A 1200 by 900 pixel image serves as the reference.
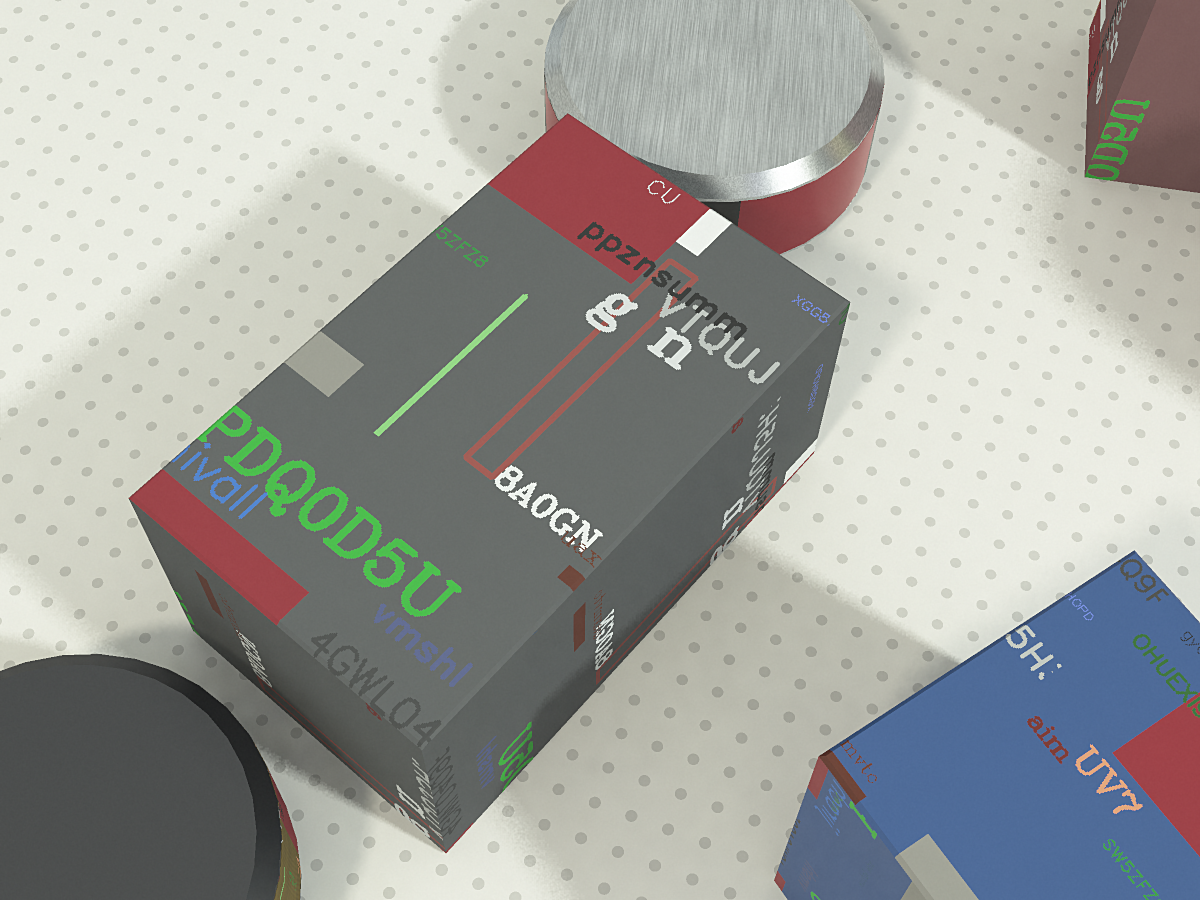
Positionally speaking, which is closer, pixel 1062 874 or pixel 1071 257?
pixel 1062 874

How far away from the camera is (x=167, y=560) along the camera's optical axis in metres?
0.337

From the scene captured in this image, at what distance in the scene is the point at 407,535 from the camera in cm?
31.6

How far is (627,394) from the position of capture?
1.090 feet

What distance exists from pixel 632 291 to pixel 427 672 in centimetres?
9.2

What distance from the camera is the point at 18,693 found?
0.330m

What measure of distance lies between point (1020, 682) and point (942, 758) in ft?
0.066

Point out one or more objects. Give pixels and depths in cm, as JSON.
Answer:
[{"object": "box", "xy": [497, 470], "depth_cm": 32.3}]

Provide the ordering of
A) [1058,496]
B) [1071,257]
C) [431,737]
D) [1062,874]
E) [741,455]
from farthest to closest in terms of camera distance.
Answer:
[1071,257]
[1058,496]
[741,455]
[431,737]
[1062,874]

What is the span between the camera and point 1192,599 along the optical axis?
1.252ft

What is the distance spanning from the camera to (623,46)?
417 mm

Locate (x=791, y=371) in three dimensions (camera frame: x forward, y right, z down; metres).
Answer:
(0.341, 0.039, -0.016)

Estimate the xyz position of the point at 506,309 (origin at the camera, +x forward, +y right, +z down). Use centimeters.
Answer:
(34.2, -1.9, -2.9)

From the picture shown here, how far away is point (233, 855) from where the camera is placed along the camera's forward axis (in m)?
0.314

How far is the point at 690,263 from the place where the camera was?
1.143 ft

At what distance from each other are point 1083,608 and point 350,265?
211mm

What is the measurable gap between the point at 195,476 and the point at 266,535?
0.064ft

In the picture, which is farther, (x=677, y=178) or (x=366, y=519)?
(x=677, y=178)
